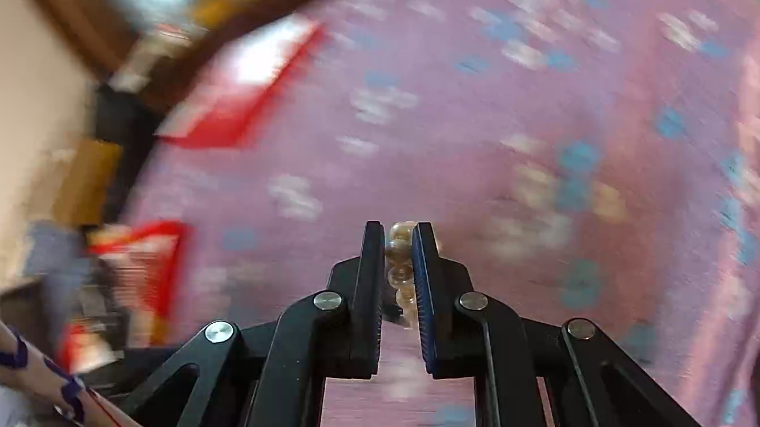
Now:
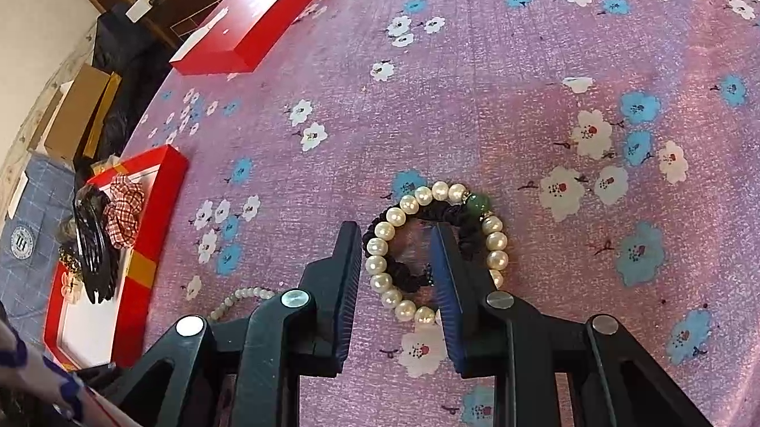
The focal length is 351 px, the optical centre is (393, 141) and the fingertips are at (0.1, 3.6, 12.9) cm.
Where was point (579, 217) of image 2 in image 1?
[524, 260]
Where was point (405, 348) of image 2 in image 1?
[386, 376]
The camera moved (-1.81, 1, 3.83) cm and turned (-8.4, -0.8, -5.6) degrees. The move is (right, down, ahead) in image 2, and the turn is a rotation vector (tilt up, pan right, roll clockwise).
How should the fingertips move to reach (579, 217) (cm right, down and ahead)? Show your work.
Match in image 1: (524, 260)
Lens distortion: too large to triangulate
Depth ≈ 14.2 cm
Right of the camera ≈ 8.5 cm
Down from the camera ≈ 3.5 cm
From the fingertips = (right, down, depth) − fingertips = (8.5, 3.5, 14.2) − (0.1, 3.6, 12.9) = (8.4, -0.1, 1.3) cm
Between the fingers? no
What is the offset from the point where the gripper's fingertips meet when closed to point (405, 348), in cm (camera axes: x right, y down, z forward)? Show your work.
Match in image 1: (386, 376)
Lens distortion: too large to triangulate
Depth ≈ 14.1 cm
Right of the camera ≈ 0.5 cm
Down from the camera ≈ 9.5 cm
From the fingertips = (right, down, depth) − fingertips = (0.5, 9.5, 14.1) − (0.1, 3.6, 12.9) = (0.4, 5.9, 1.2) cm
Between the fingers? no
